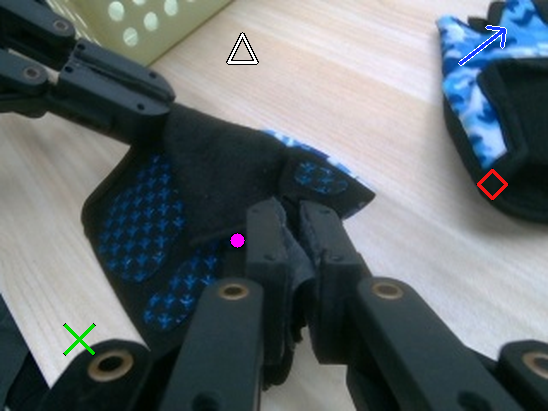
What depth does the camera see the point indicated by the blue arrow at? 16.8 cm
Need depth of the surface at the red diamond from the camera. 12.3 cm
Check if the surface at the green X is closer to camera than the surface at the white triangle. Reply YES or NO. YES
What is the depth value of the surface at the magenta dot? 10.1 cm
